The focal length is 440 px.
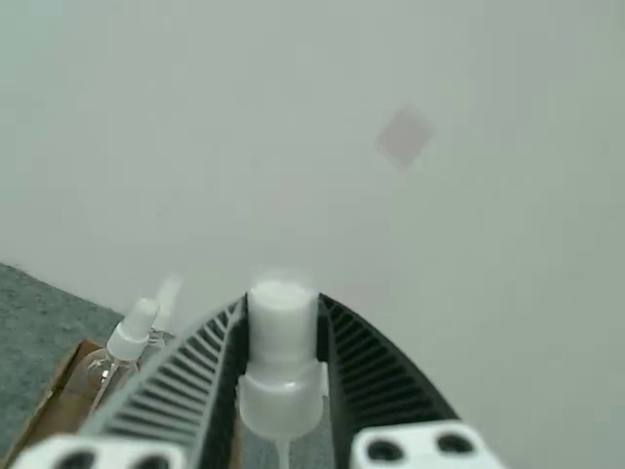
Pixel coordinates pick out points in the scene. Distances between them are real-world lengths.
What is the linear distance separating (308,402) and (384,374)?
46 mm

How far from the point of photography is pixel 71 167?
18.29 inches

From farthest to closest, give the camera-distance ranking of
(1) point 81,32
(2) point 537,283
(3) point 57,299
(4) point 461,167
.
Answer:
(2) point 537,283 > (4) point 461,167 > (3) point 57,299 > (1) point 81,32

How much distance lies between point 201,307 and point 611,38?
60.9cm

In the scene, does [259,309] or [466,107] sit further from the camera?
[466,107]

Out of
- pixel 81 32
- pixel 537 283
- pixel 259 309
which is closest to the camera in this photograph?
pixel 259 309

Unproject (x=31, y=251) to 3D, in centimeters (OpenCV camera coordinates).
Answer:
(-30.6, 1.7, 48.3)

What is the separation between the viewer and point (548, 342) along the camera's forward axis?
704 millimetres

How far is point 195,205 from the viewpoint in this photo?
1.667ft

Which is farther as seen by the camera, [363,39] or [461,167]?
[461,167]

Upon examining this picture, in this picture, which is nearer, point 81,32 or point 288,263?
point 81,32

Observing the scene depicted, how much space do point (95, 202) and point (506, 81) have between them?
499mm

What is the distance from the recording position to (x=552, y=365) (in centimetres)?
72.5

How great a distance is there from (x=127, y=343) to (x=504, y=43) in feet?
1.69

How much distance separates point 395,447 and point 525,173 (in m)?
0.59

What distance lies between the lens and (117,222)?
494 mm

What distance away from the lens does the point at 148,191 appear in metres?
0.49

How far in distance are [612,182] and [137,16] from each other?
2.081ft

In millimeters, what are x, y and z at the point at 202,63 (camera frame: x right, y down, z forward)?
(-114, -181, 462)

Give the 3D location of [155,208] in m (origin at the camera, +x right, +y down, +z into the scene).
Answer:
(-0.176, -0.031, 0.499)

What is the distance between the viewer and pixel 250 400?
0.13 meters

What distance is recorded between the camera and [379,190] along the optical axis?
0.55m

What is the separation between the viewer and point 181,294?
541 mm
